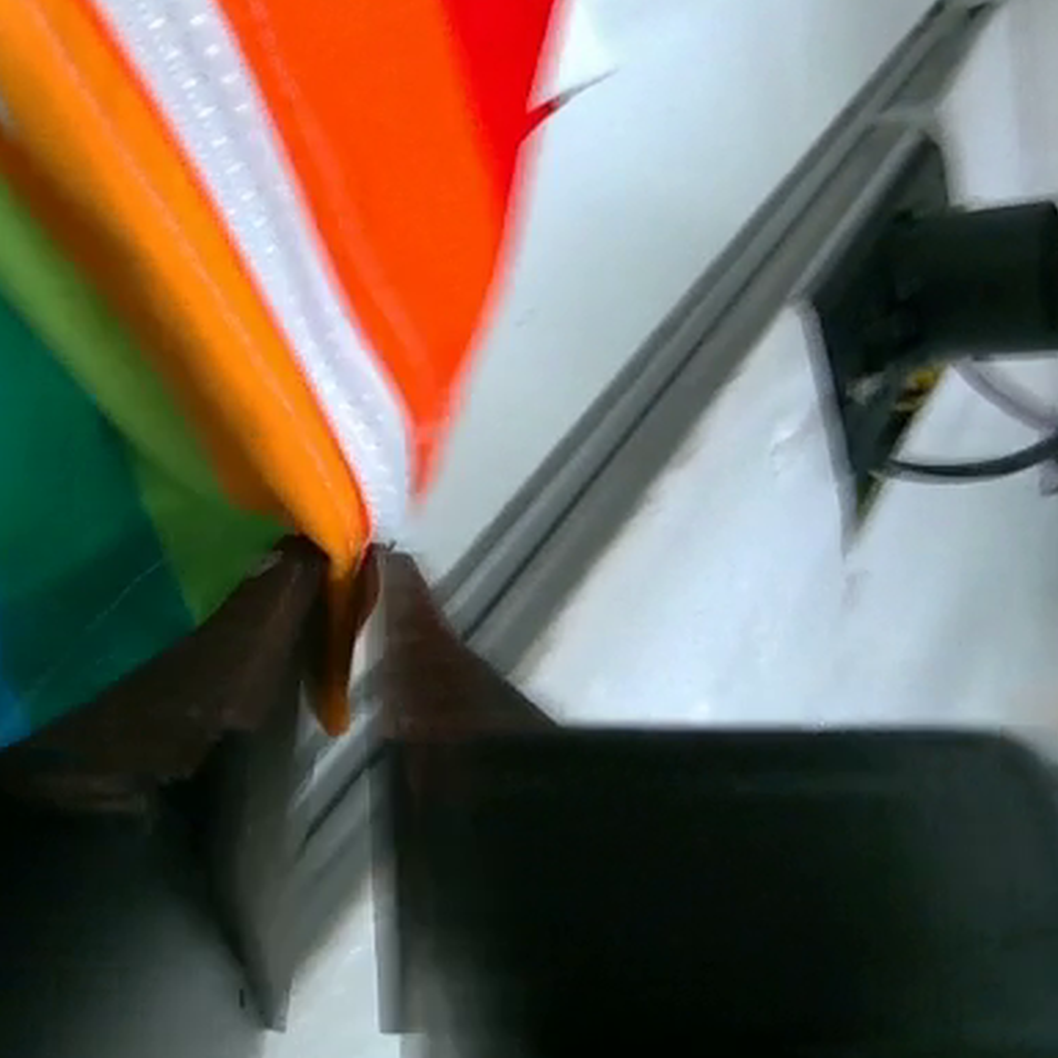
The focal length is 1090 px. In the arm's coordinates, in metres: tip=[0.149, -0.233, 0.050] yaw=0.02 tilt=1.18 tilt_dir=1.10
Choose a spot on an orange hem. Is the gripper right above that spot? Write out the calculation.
Orange hem: pixel (329, 604)
Where the gripper would land: (335, 569)
Gap right in the picture ≈ 0.000 m
Gap up in the picture ≈ -0.005 m
Picture right, in the arm's axes = (cos(yaw), sin(yaw)) = (cos(0.02), sin(0.02)) = (1.000, 0.020)
Picture up, in the arm's axes = (-sin(yaw), cos(yaw)) = (-0.020, 1.000)
Move = gap right × picture right + gap up × picture up = 0.000 × (1.000, 0.020) + (-0.005) × (-0.020, 1.000) = (0.000, -0.005) m
New position = tip + move = (0.149, -0.233) + (0.000, -0.005) = (0.149, -0.238) m
Length of the move = √(0.000² + (-0.005)²) = 0.005 m
Lined up (within 0.02 m)? 0.005 < 0.02, so yes
